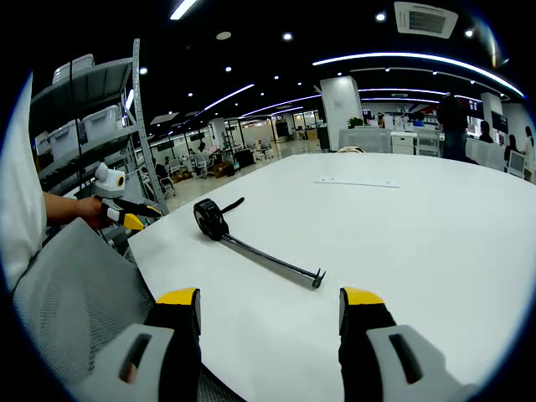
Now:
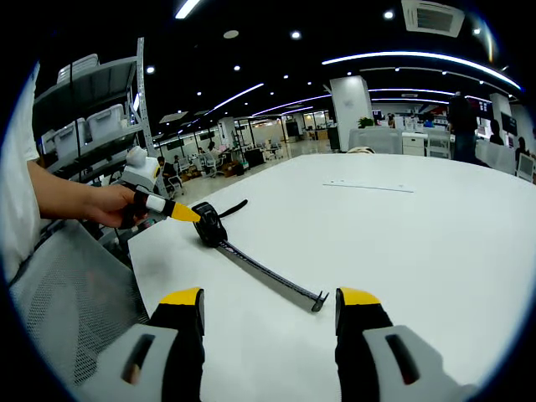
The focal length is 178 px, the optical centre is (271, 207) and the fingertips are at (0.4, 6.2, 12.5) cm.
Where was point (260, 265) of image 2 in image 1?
[262, 254]
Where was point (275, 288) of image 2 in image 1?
[277, 272]
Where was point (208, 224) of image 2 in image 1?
[211, 218]
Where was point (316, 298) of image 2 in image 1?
[315, 275]
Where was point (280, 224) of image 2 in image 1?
[277, 218]
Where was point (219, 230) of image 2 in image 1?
[221, 225]
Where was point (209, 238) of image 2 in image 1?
[212, 232]
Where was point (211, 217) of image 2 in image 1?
[214, 212]
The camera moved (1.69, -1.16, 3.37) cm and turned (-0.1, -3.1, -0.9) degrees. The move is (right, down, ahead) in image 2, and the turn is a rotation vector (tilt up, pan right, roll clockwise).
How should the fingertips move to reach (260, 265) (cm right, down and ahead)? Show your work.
Same point in image 1: (262, 254)
Lens distortion: too large to triangulate
Depth ≈ 26.2 cm
Right of the camera ≈ -1.7 cm
Down from the camera ≈ 9.0 cm
From the fingertips = (right, down, depth) - fingertips = (-1.7, 9.0, 26.2) - (0.4, 6.2, 12.5) = (-2.1, 2.8, 13.7) cm
Between the fingers? no
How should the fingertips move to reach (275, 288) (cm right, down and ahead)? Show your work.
Same point in image 1: (277, 272)
Lens distortion: too large to triangulate
Depth ≈ 22.2 cm
Right of the camera ≈ 0.7 cm
Down from the camera ≈ 10.9 cm
From the fingertips = (right, down, depth) - fingertips = (0.7, 10.9, 22.2) - (0.4, 6.2, 12.5) = (0.3, 4.7, 9.7) cm
Between the fingers? no
